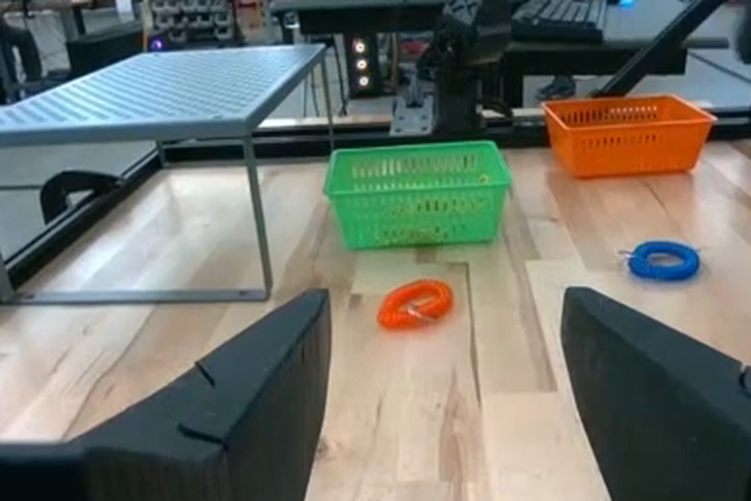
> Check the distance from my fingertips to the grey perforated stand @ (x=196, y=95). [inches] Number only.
16.4
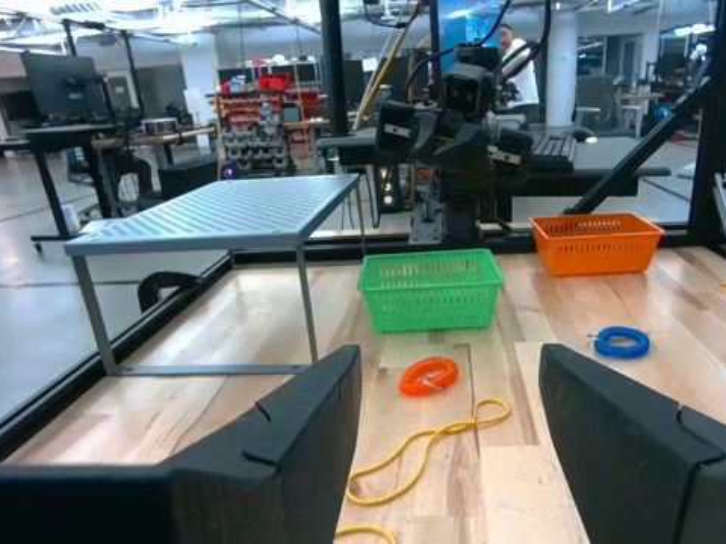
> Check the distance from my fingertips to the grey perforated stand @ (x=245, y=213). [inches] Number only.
16.7
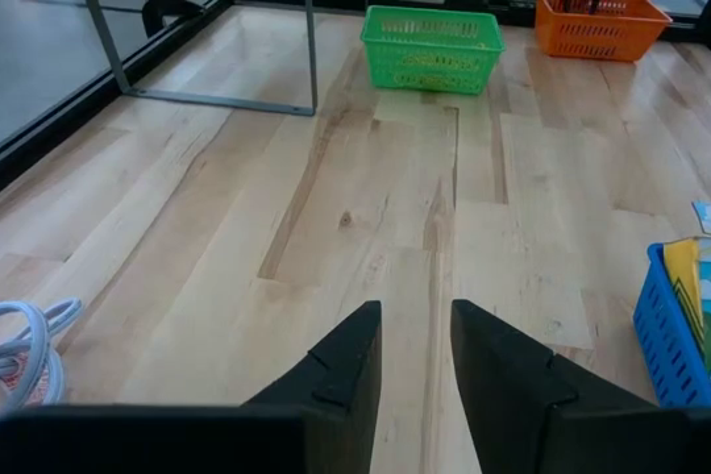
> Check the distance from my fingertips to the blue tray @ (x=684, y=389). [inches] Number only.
6.9
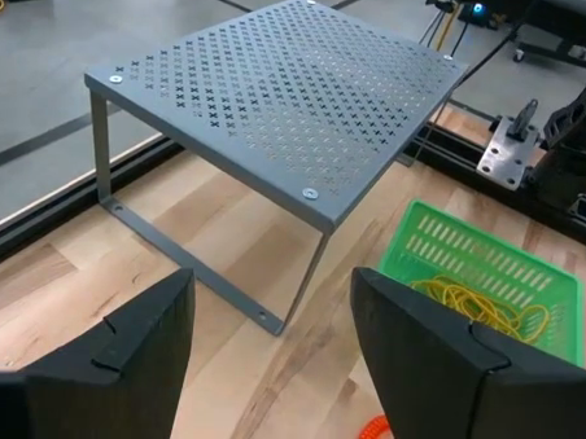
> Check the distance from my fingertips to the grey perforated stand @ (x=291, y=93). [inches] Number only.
9.8
